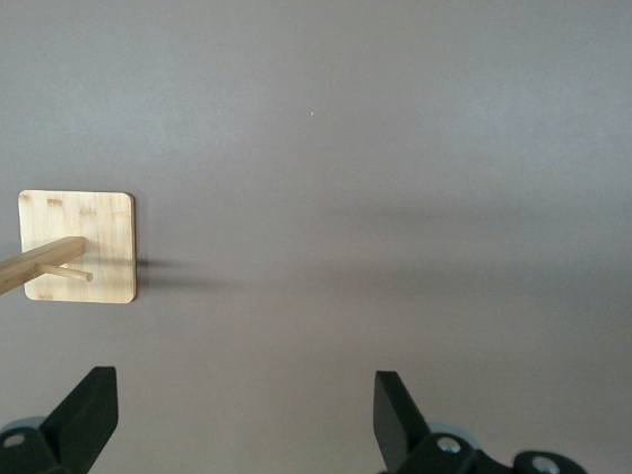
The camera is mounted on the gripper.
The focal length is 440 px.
### Ignoring left-right and up-down, how far ahead of the fingers along the tool axis is the wooden peg at (48, 269)? Answer in mm. Number only.
319

### Test item: indicate whether the wooden peg at (48, 269) is located left or right of the gripper.
left

